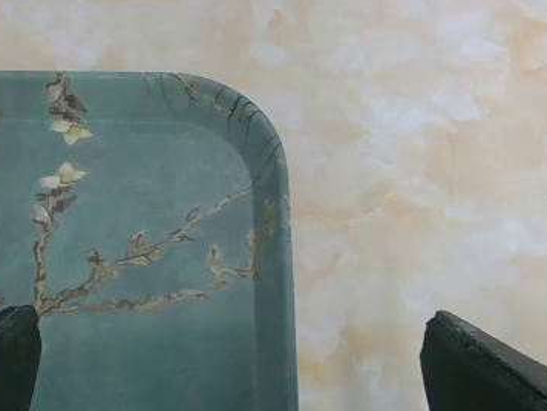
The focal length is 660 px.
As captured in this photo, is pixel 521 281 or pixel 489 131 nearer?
pixel 521 281

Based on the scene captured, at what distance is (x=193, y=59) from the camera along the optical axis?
28.6 centimetres

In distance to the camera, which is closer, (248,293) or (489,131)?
(248,293)

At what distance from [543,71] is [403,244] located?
0.111 m

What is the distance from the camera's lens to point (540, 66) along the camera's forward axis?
0.297 metres

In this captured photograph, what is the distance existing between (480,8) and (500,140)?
7.6 centimetres

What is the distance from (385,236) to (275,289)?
0.050m

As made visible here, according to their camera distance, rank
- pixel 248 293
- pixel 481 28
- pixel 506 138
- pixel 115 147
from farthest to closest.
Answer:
pixel 481 28
pixel 506 138
pixel 115 147
pixel 248 293

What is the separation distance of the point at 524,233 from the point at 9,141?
0.198 metres

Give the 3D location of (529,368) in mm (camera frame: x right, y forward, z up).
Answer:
(41, 109, -27)

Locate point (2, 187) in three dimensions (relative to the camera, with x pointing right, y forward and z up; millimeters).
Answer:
(-101, 239, 7)

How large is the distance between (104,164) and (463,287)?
0.454 feet

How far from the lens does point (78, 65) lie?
0.921 feet

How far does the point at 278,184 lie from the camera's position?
23.4 cm

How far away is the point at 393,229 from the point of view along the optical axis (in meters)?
0.248

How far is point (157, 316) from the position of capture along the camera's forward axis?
21.7cm

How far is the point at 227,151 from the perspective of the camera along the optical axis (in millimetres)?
256

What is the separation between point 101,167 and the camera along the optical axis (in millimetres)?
248

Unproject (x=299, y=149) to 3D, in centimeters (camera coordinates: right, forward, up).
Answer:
(1.0, 26.4, 2.2)

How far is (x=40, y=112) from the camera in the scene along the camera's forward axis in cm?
25.7

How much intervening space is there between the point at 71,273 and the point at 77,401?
0.045m

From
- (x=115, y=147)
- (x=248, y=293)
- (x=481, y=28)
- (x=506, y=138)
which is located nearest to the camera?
(x=248, y=293)

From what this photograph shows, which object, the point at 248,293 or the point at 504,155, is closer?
the point at 248,293
